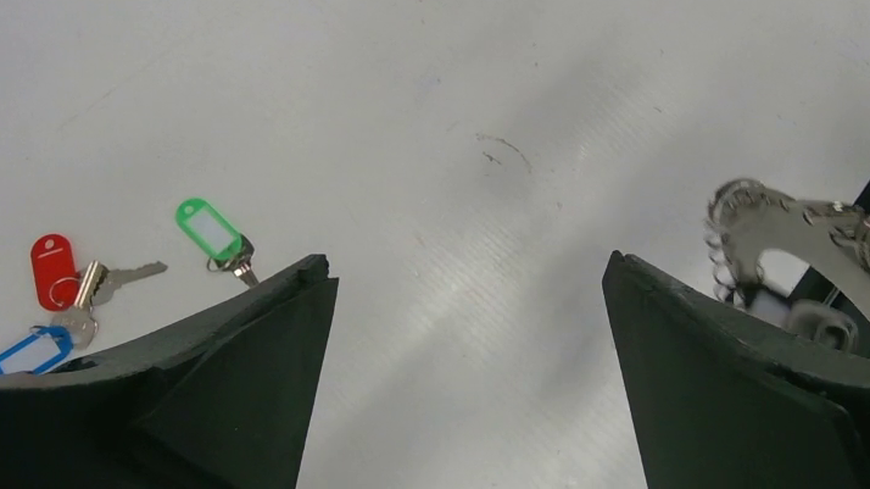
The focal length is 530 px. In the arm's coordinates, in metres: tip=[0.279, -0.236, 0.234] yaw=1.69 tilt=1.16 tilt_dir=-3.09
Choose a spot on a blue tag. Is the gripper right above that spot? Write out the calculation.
Blue tag: at (55, 333)
Spot straight below the gripper: (429, 316)
Gap right in the picture: about -0.222 m
Gap up in the picture: about -0.016 m
Picture right, in the arm's axes = (cos(yaw), sin(yaw)) = (cos(1.69), sin(1.69)) = (-0.119, 0.993)
Picture up, in the arm's axes = (-sin(yaw), cos(yaw)) = (-0.993, -0.119)
Move = gap right * picture right + gap up * picture up = -0.222 * (-0.119, 0.993) + (-0.016) * (-0.993, -0.119) = (0.042, -0.219) m
Goal = tip + move = (0.279, -0.236) + (0.042, -0.219) = (0.321, -0.455) m
Distance to move = sqrt(0.042^2 + (-0.219)^2) = 0.223 m
Lined up (within 0.02 m)? 0.223 >= 0.02, so no
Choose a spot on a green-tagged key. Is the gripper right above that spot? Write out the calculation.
Green-tagged key: at (202, 223)
Spot straight below the gripper: (429, 316)
Gap right in the picture: about -0.149 m
Gap up in the picture: about 0.055 m
Picture right, in the arm's axes = (cos(yaw), sin(yaw)) = (cos(1.69), sin(1.69)) = (-0.119, 0.993)
Picture up, in the arm's axes = (-sin(yaw), cos(yaw)) = (-0.993, -0.119)
Move = gap right * picture right + gap up * picture up = -0.149 * (-0.119, 0.993) + 0.055 * (-0.993, -0.119) = (-0.037, -0.155) m
Goal = tip + move = (0.279, -0.236) + (-0.037, -0.155) = (0.242, -0.391) m
Distance to move = sqrt((-0.037)^2 + (-0.155)^2) = 0.159 m
Lined up (within 0.02 m)? 0.159 >= 0.02, so no
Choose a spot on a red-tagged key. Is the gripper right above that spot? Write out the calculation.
Red-tagged key: at (55, 276)
Spot straight below the gripper: (429, 316)
Gap right in the picture: about -0.227 m
Gap up in the picture: about 0.018 m
Picture right, in the arm's axes = (cos(yaw), sin(yaw)) = (cos(1.69), sin(1.69)) = (-0.119, 0.993)
Picture up, in the arm's axes = (-sin(yaw), cos(yaw)) = (-0.993, -0.119)
Move = gap right * picture right + gap up * picture up = -0.227 * (-0.119, 0.993) + 0.018 * (-0.993, -0.119) = (0.009, -0.228) m
Goal = tip + move = (0.279, -0.236) + (0.009, -0.228) = (0.288, -0.464) m
Distance to move = sqrt(0.009^2 + (-0.228)^2) = 0.228 m
Lined up (within 0.02 m)? 0.228 >= 0.02, so no
